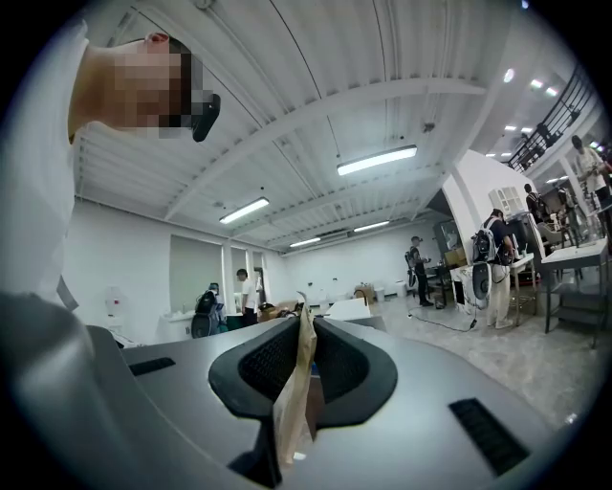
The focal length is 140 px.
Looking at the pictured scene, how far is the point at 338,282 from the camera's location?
5039mm

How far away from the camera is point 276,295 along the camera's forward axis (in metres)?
4.823

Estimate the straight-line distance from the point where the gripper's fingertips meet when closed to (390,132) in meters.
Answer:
2.550

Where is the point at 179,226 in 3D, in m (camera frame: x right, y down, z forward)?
(-3.042, -0.499, 2.798)

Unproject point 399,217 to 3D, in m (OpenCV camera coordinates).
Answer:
(3.131, -0.993, 4.355)

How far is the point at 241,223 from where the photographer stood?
3773mm

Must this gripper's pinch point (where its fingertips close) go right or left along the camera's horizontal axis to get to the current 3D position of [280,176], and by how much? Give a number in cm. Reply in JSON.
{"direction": "left", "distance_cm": 43.1}

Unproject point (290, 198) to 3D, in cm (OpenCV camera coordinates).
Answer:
(-34.9, -104.7, 302.0)

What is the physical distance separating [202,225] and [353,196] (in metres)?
3.702

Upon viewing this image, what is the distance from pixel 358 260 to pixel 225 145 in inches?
188.16

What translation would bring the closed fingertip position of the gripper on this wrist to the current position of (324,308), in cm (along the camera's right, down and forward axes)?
(68.0, 222.2, 499.1)

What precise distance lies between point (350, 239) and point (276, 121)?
4.286 m

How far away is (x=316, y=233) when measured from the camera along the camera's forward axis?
16.182 ft

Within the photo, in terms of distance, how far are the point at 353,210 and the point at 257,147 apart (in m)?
3.252

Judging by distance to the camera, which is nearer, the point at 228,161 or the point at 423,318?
the point at 228,161

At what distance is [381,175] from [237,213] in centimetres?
296.0

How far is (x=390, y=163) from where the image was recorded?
7.367ft

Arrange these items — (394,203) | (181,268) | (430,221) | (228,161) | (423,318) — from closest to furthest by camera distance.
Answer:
1. (228,161)
2. (423,318)
3. (181,268)
4. (394,203)
5. (430,221)

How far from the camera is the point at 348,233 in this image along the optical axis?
498.1cm

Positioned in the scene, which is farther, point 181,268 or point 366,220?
point 366,220

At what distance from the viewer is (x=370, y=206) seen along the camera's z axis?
3.922 metres

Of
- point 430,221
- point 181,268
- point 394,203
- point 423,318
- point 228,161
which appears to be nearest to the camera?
point 228,161

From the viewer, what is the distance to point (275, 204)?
3158mm

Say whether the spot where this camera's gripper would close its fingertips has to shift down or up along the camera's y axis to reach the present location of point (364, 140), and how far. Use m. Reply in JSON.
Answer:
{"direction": "up", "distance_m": 1.598}

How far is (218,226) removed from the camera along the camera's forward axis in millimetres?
3637

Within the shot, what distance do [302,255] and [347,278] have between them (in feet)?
6.050

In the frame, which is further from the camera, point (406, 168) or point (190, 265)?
point (190, 265)
